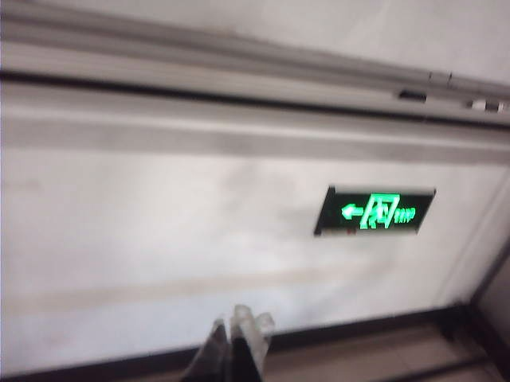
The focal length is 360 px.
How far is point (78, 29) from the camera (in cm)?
33.3
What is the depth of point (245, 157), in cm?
82.5
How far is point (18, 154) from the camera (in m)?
0.66
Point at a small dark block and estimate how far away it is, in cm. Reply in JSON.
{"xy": [412, 96], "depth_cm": 47.4}
